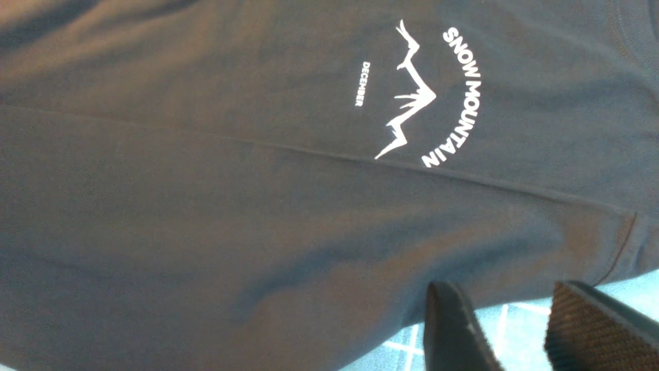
### Would you say the surface at (588, 104) is behind the surface at (567, 312), depth-wise, from the camera's view?
A. Yes
B. No
A

### Give the depth of the surface at (117, 54) relative to the camera.
A. 33 inches
B. 16 inches
C. 23 inches
D. 11 inches
D

### What's the distance from my viewpoint to the surface at (311, 144)?
A. 60 inches
B. 34 inches
C. 11 inches
D. 19 inches
C

### how far away is the surface at (641, 50) from the camera in this shot
A. 11 inches
B. 8 inches
C. 16 inches
D. 6 inches
A

